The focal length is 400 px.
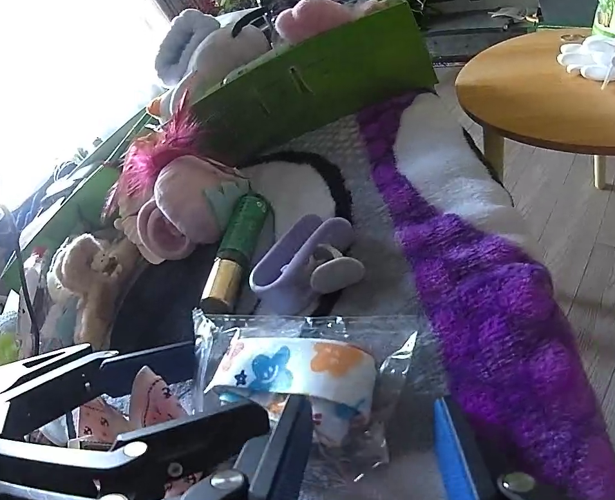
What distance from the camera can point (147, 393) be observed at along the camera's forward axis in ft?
0.534

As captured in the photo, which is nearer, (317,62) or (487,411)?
(487,411)

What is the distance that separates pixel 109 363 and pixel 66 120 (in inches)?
109.51

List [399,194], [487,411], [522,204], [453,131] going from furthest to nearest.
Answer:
[522,204], [453,131], [399,194], [487,411]

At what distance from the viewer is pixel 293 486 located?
8.3cm

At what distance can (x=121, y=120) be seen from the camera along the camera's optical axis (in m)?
2.459

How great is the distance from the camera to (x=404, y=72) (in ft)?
0.872

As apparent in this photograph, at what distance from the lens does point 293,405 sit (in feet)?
0.345

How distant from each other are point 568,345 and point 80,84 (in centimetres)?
294.1

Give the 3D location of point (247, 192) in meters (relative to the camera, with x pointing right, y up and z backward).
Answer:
(-0.038, 0.036, -0.248)

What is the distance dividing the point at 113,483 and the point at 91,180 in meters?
0.325

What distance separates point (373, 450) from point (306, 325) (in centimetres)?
6.0

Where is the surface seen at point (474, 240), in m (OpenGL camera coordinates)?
(0.068, 0.005, -0.152)

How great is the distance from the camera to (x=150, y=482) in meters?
0.094

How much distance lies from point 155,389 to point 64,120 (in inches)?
110.15

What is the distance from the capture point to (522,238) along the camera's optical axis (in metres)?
0.146

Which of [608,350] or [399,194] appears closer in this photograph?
[399,194]

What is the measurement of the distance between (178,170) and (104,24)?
281.1cm

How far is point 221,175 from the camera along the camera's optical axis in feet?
0.793

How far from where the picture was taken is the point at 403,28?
0.242 m

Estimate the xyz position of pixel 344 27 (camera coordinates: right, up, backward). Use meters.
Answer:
(0.019, 0.156, -0.245)

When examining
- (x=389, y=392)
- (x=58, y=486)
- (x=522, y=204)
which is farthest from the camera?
(x=522, y=204)

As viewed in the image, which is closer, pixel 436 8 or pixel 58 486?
pixel 58 486
